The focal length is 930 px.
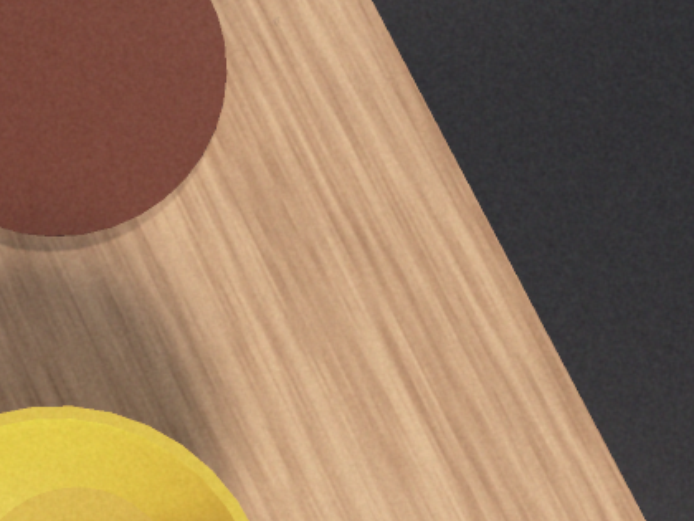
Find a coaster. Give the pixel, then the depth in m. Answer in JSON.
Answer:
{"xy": [57, 71], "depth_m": 0.269}

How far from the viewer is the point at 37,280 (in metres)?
0.27

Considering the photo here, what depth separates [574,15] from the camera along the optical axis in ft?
0.98

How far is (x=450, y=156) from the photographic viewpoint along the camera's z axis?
0.945ft

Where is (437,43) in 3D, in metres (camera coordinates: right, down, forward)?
(0.028, -0.068, 0.291)

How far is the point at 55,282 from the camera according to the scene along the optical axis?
10.61 inches

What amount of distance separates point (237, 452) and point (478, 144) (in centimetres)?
11.8

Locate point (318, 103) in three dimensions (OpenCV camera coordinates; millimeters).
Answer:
(-9, -48, 284)

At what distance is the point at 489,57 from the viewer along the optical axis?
0.29 metres

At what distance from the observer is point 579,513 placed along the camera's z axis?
0.29 metres

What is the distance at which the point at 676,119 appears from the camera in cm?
30.0

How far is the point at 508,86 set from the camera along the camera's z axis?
0.29 metres

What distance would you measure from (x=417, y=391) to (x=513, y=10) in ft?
0.40
